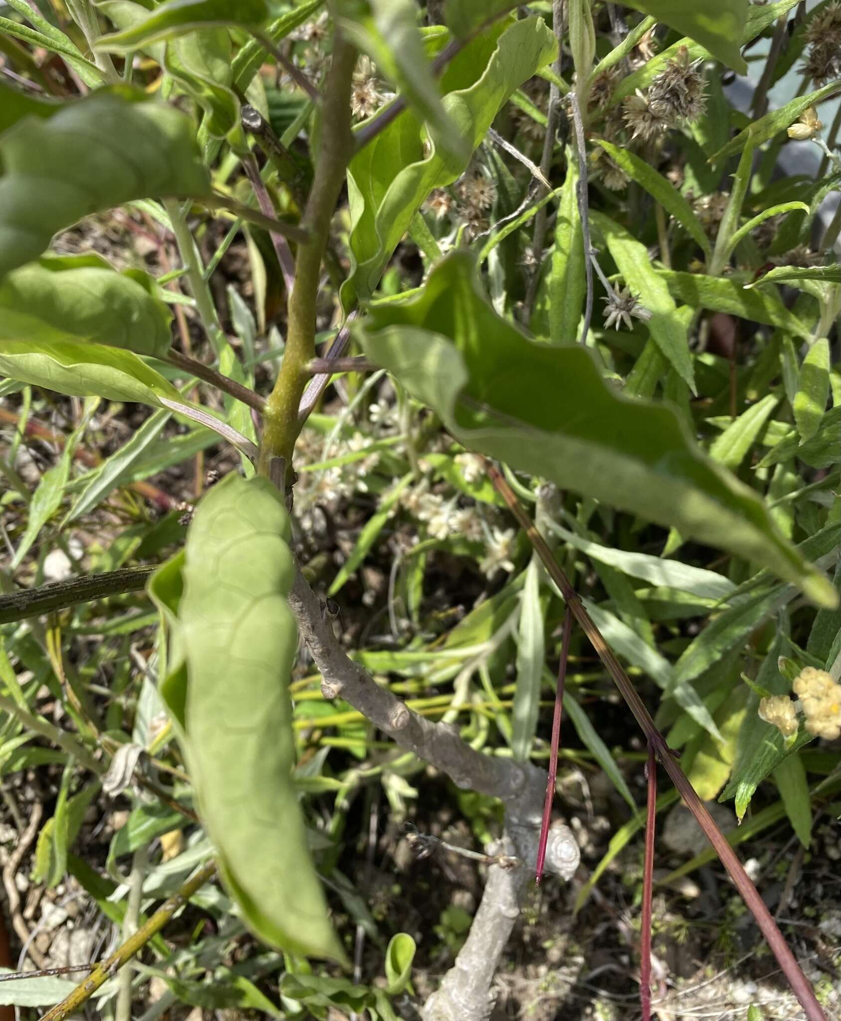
**Question:** Determine whether the dried flower head at 679,90 is narrower than 1 centimetre. Return a boolean.
**Answer:** false

**Question:** Tell me the actual length of the reddish purple stem at 553,746. Tell me briefly.
**Answer:** Estimated 7.9 centimetres.

**Question:** Find the distance between the dried flower head at 679,90 and the camera. Tell me briefly.
**Answer:** About 32.0 centimetres from the camera.

**Question:** Can you tell me whether the green plant stem at 309,260 or the reddish purple stem at 553,746 is closer to the camera? Answer in a sentence.
**Answer:** The green plant stem is closer to the camera.

